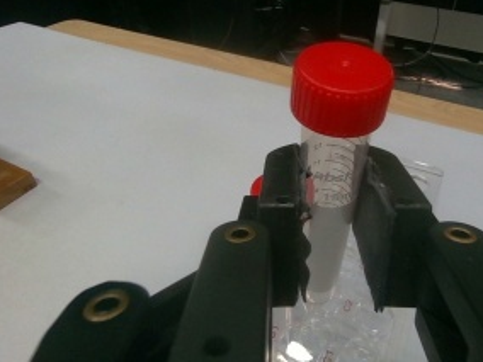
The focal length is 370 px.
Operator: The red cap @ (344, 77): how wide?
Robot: 1.7 centimetres
